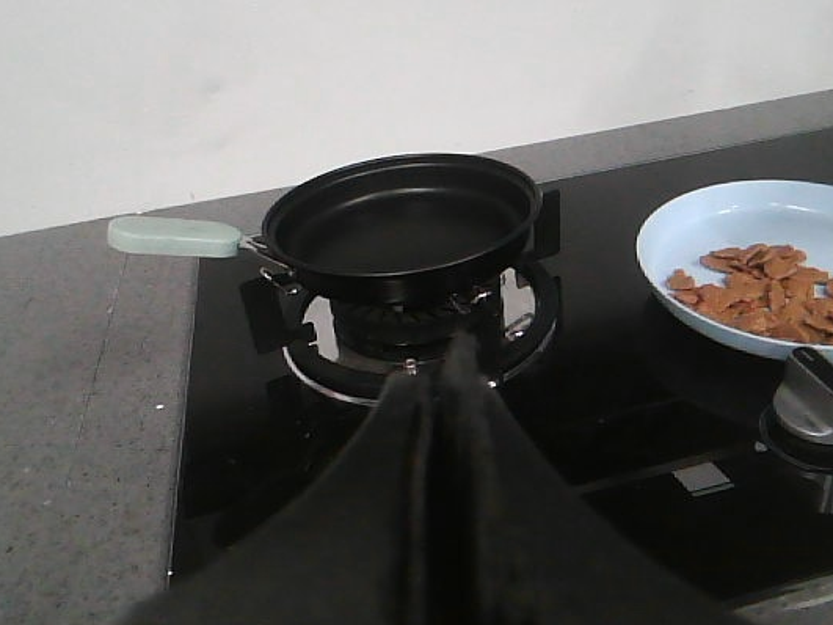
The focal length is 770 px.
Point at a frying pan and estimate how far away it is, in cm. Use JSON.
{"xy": [402, 230], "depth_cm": 49.6}
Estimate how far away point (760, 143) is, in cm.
70.6
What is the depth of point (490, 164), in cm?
50.2
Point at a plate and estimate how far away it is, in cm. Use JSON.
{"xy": [813, 217], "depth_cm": 53.7}
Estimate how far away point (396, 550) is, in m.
0.069
